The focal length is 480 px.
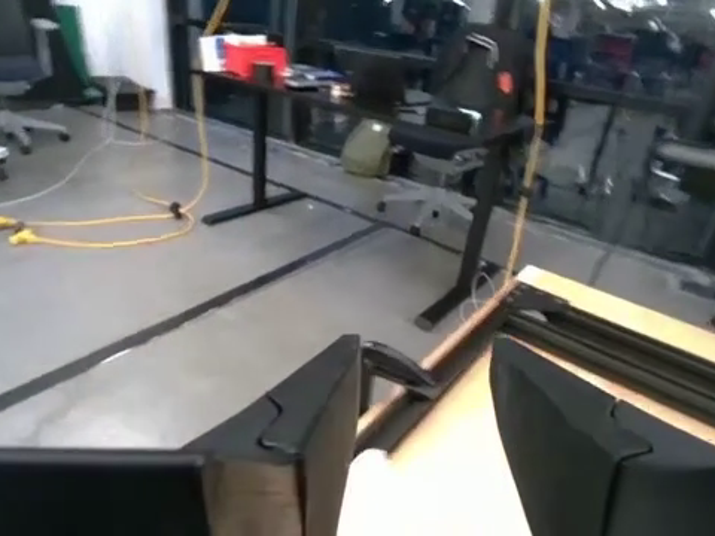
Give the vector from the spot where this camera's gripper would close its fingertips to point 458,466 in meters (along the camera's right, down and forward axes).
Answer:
(0.053, 0.115, 0.214)

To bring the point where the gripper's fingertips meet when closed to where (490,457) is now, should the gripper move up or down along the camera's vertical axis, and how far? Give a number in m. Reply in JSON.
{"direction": "down", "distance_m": 0.113}

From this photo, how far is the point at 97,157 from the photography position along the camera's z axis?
3.323 meters

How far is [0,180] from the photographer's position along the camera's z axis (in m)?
2.771

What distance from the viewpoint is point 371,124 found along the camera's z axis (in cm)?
338.2

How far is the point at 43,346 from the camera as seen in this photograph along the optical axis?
5.341ft

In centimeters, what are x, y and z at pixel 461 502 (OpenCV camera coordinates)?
(6.6, 14.8, 29.9)

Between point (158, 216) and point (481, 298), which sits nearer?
point (481, 298)

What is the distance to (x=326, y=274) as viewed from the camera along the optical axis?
2.269 metres

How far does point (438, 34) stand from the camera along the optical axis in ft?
10.576

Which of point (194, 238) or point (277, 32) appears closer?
point (194, 238)

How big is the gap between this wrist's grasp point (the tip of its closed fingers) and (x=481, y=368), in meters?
0.332

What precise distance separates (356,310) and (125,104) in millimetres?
3587

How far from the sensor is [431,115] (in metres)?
1.754

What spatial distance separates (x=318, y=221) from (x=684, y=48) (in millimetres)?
2293

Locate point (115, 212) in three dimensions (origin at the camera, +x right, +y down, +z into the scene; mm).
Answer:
(-1279, -295, 2606)

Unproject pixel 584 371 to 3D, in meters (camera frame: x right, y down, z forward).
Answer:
(0.209, 0.095, 0.431)

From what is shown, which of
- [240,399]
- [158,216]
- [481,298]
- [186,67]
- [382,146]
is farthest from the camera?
[186,67]

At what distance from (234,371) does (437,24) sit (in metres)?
2.710

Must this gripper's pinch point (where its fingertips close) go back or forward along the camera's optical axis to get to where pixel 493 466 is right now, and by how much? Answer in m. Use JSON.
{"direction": "forward", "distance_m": 0.217}

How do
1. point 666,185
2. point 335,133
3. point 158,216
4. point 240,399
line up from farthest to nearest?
1. point 335,133
2. point 158,216
3. point 240,399
4. point 666,185

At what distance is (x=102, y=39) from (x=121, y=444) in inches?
163.32

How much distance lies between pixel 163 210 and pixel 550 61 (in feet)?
8.263

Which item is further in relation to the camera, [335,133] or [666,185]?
[335,133]

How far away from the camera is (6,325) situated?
1.699 meters

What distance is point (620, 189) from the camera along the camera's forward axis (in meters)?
3.019

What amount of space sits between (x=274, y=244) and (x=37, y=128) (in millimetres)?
2225
